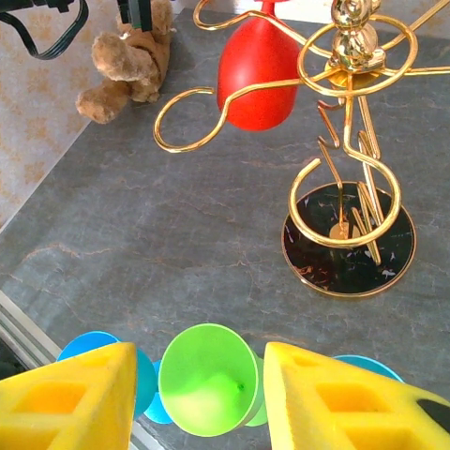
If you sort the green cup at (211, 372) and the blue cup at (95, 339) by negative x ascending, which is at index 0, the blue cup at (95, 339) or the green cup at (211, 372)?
the green cup
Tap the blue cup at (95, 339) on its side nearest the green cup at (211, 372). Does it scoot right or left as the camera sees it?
left
